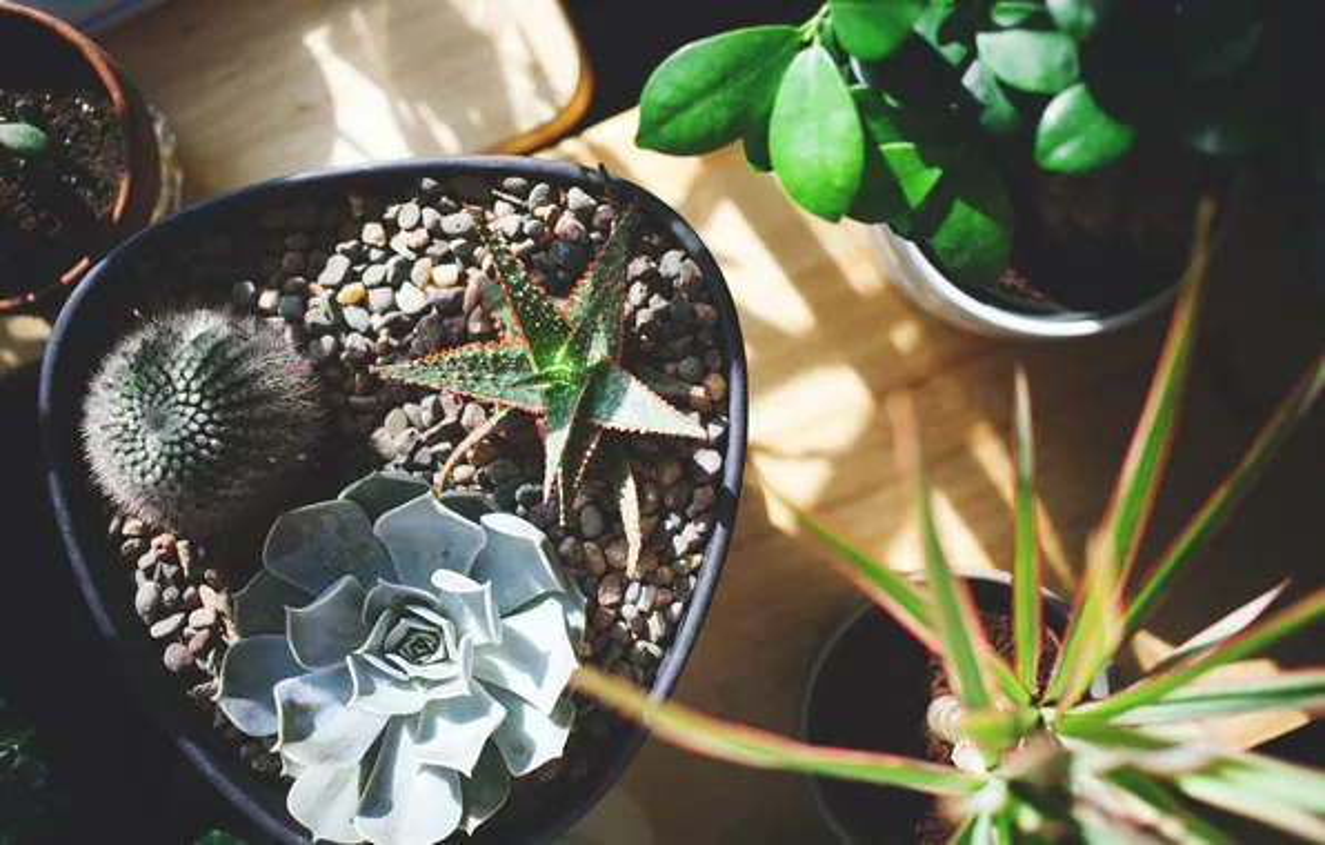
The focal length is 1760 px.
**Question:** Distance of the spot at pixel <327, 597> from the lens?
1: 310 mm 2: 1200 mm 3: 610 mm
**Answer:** 3

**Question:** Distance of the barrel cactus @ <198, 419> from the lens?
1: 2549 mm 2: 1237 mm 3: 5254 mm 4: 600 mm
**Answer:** 4

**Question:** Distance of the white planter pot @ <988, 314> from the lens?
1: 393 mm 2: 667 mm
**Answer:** 2

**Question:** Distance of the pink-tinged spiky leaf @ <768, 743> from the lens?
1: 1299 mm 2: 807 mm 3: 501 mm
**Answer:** 3

